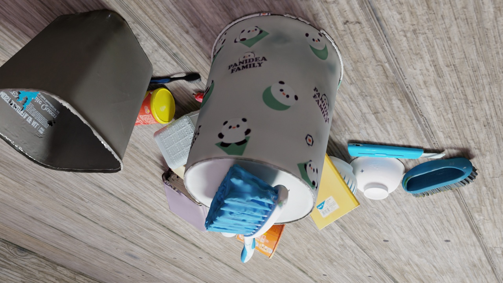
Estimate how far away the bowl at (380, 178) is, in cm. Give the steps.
Edges: (353, 170), (405, 170)
True size across the line of sight: about 11.3 cm
Apparent size = 405 - 353 = 52 px
Focal length: about 360 px
Distance from the camera = focal length * true size / apparent size = 360 * 11.3 / 52 = 78.2 cm
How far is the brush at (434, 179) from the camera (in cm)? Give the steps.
Edges: (402, 186), (475, 168)
True size across the line of sight: about 15.4 cm
Apparent size = sqrt((475 - 402)^2 + (186 - 168)^2) = 75 px
Distance from the camera = focal length * true size / apparent size = 360 * 15.4 / 75 = 73.9 cm
